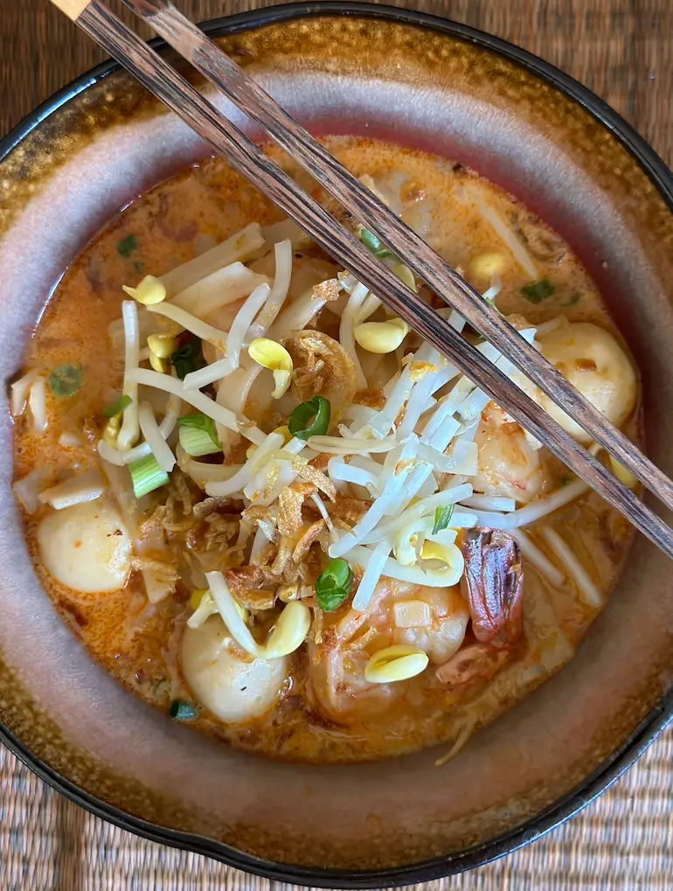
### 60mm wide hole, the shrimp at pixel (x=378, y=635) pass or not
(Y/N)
Y

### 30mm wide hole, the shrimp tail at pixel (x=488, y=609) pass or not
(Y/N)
Y

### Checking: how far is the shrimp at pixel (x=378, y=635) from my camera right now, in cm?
Depth: 25.8cm.

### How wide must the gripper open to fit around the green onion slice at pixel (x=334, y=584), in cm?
Something like 0.9cm.

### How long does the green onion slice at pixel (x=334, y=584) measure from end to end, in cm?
That's around 1.3cm.

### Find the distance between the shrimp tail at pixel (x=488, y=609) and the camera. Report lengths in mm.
It's roughly 261mm from the lens.

